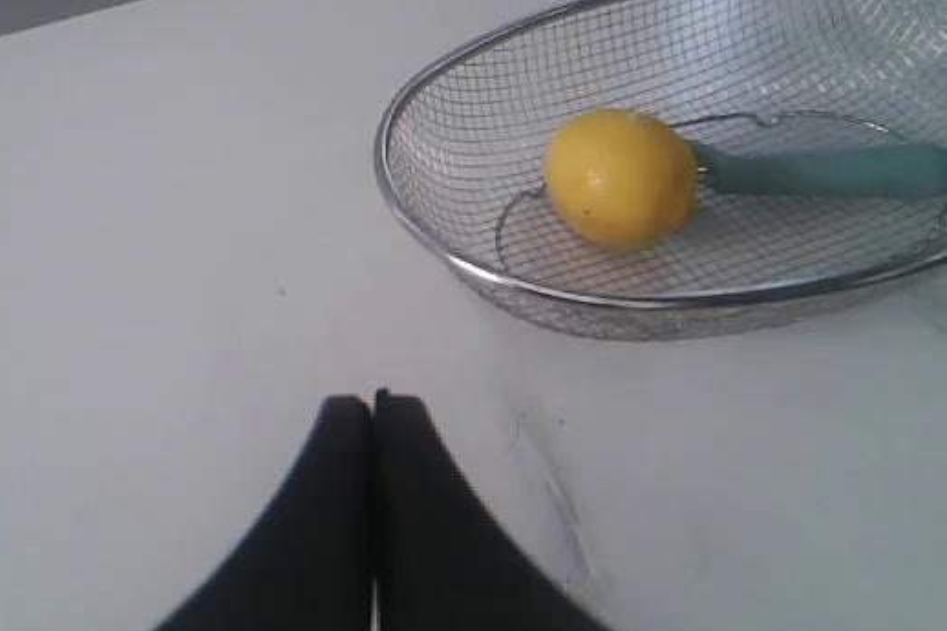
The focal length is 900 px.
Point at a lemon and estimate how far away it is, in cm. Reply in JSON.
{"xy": [618, 180], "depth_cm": 36.1}
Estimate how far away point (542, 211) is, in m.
0.427
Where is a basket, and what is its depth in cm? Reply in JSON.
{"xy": [408, 116], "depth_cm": 40.5}
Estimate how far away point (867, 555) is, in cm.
28.0
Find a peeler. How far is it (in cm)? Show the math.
Pixel: (819, 169)
Edge pixels: (818, 195), (819, 148)
Apparent size = sqrt((819 - 818)**2 + (195 - 148)**2) = 47 px
Physical size ~ 2.1 cm
Distance = focal length * physical size / apparent size = 900 * 2.1 / 47 = 40.2 cm
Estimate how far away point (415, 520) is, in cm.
8.5
